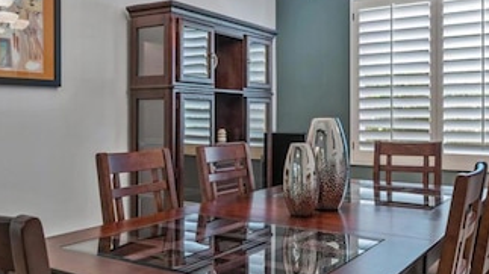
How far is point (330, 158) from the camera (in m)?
2.21
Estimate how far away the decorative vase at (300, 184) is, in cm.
206.6
